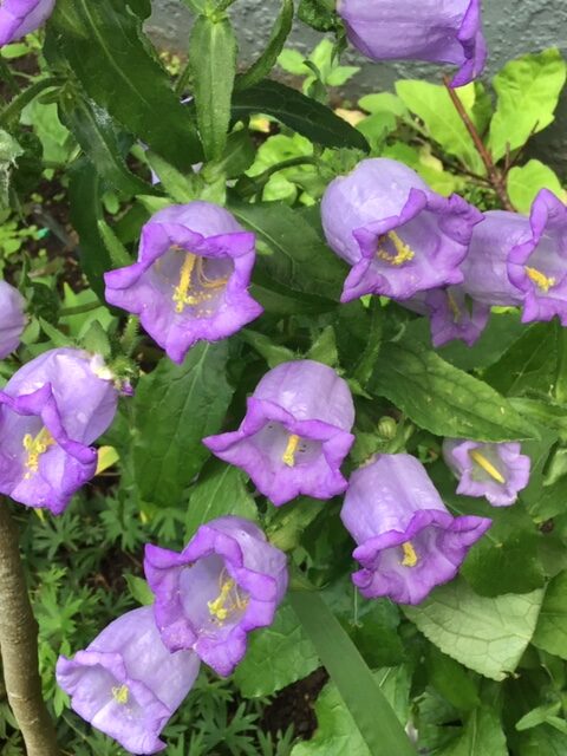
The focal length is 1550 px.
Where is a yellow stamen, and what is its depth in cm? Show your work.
Location: (36, 449)
Opposite edges: (25, 477), (45, 428)
Apparent size = sqrt((45 - 25)^2 + (477 - 428)^2) = 53 px
True size ≈ 1.6 cm
Depth = focal length * true size / apparent size = 1550 * 1.6 / 53 = 46.8 cm
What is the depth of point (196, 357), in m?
0.51
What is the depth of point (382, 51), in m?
0.46
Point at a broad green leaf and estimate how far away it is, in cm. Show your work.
Location: (443, 396)
Opposite edges: (378, 362), (528, 437)
Apparent size = sqrt((528 - 378)^2 + (437 - 362)^2) = 168 px
True size ≈ 5.2 cm
Depth = focal length * true size / apparent size = 1550 * 5.2 / 168 = 48.0 cm
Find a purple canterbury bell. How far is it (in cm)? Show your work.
Location: (188, 278)
Opposite edges: (154, 338), (227, 212)
Apparent size = sqrt((227 - 154)^2 + (338 - 212)^2) = 146 px
True size ≈ 4.0 cm
Depth = focal length * true size / apparent size = 1550 * 4.0 / 146 = 42.5 cm
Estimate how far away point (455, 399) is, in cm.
48.3
